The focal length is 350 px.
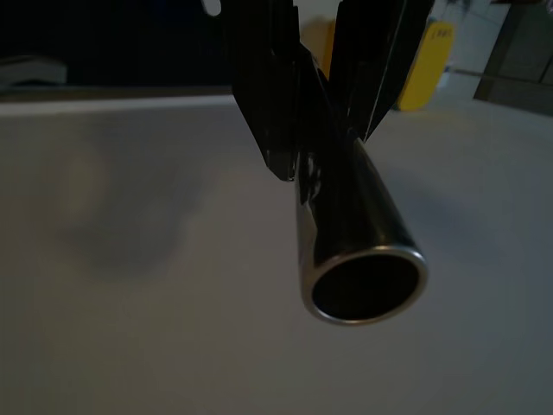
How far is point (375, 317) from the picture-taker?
0.070 m

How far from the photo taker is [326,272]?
0.209ft

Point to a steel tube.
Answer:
[359, 250]

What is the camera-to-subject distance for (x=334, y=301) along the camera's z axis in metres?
0.068

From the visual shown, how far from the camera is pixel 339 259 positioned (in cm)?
6.0
